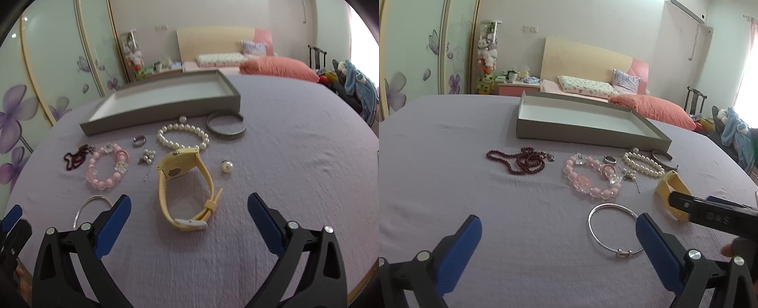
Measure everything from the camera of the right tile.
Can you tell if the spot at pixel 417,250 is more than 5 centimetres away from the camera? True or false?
true
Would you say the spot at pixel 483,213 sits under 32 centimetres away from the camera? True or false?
true
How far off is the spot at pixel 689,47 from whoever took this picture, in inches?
88.8
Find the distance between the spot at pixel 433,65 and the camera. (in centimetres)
100.4
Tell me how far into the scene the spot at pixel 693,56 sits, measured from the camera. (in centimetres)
235.2
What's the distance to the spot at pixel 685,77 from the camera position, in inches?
100.2
